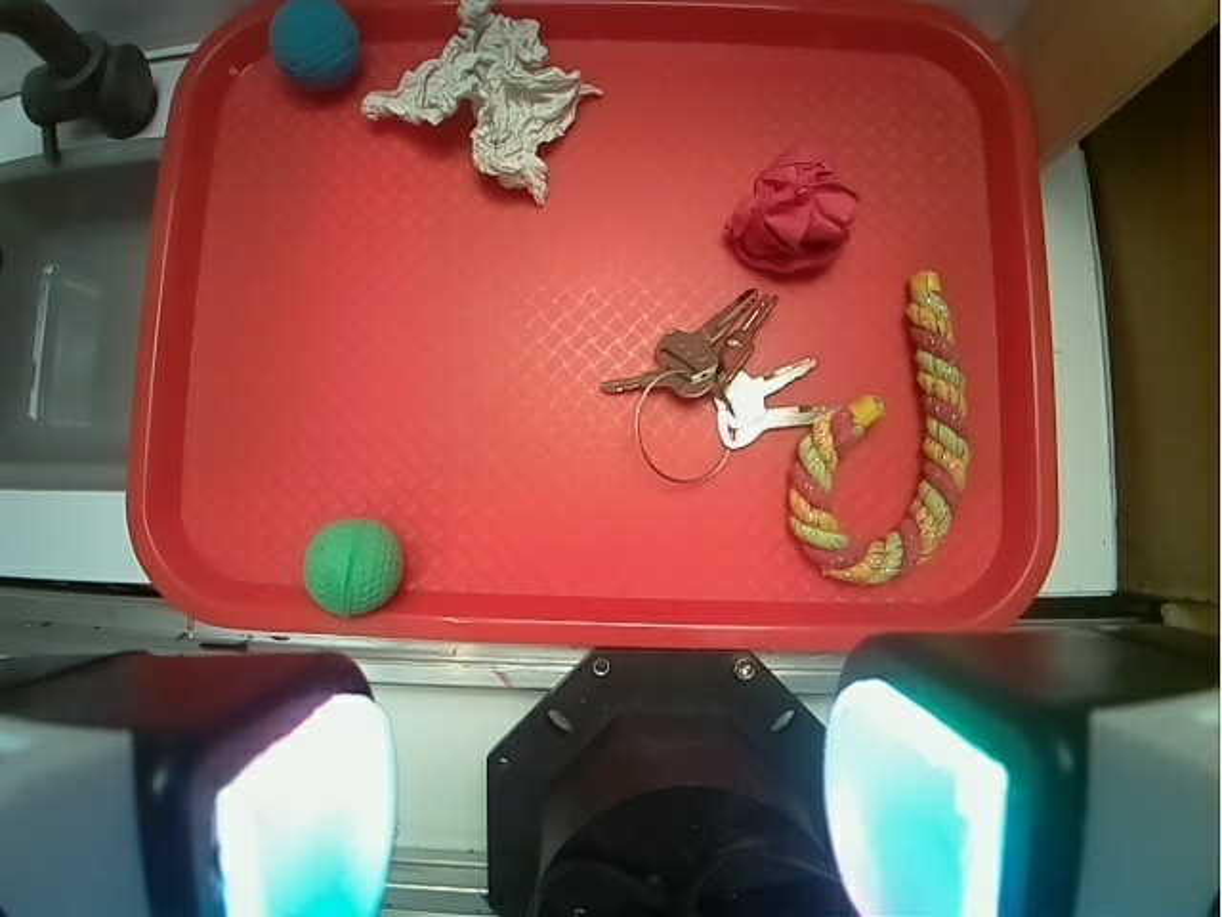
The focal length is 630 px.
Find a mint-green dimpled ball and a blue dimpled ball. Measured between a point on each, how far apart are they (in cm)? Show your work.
Mint-green dimpled ball: at (354, 566), depth ~ 23.8 cm
Blue dimpled ball: at (316, 41), depth ~ 26.3 cm
Gap across the image ~ 22.7 cm
Depth gap = 26.3 - 23.8 = 2.5 cm
Straight-line distance = sqrt(gap across the image**2 + depth gap**2) = sqrt(22.7**2 + 2.5**2) = 22.8 cm
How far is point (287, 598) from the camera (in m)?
0.259
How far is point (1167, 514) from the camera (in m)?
0.252
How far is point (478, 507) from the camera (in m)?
0.268
